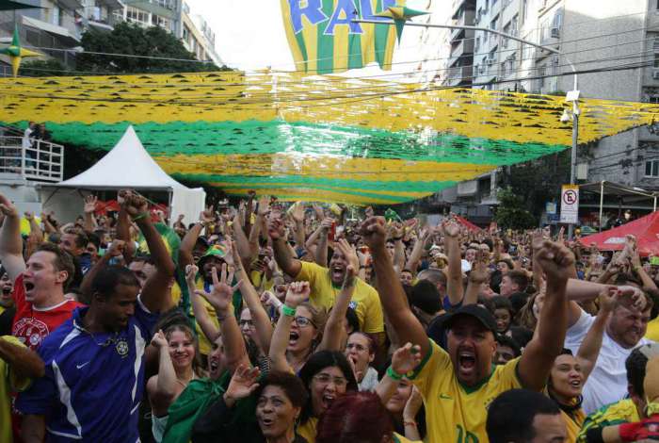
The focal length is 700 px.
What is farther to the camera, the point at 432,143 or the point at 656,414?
the point at 432,143

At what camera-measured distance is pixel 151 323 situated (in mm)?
3893

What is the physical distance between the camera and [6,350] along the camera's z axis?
313cm

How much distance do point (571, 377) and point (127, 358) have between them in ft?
7.50

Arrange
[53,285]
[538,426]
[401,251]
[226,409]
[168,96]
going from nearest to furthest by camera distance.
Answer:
[538,426] < [226,409] < [53,285] < [401,251] < [168,96]

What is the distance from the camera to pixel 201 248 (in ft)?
26.5

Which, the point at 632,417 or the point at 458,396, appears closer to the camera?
the point at 632,417

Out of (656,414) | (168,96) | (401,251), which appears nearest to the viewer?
(656,414)

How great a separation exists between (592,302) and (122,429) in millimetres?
4171

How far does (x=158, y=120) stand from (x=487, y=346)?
14.3 metres

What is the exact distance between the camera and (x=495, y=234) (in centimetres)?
1472

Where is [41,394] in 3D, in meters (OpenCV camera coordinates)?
(-1.36, 0.82, 3.31)

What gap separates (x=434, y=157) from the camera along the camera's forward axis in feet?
58.6

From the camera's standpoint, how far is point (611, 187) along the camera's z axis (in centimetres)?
2338

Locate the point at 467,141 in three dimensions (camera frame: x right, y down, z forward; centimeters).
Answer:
(320, -185, 1622)

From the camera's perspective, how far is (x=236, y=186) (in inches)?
1171

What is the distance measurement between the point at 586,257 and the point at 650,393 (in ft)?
43.7

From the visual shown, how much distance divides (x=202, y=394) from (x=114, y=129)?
53.1 ft

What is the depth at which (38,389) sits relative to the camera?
10.9 ft

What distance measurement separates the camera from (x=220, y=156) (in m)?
21.5

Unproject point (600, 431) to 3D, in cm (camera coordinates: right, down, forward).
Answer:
(92, 71, 237)

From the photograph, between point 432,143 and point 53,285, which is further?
point 432,143

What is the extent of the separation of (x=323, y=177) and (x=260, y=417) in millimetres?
20343
